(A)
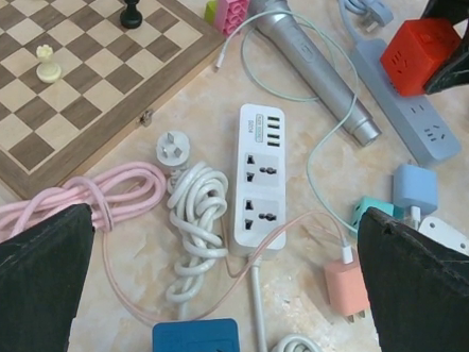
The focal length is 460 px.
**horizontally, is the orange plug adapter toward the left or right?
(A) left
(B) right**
(B) right

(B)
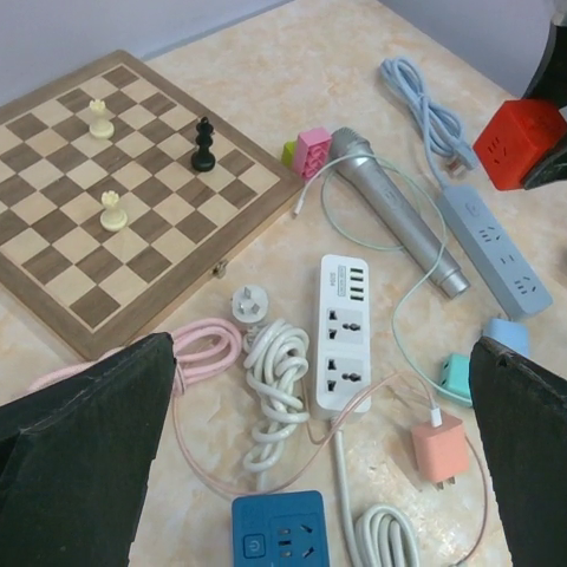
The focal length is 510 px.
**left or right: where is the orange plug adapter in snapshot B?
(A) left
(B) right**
(B) right

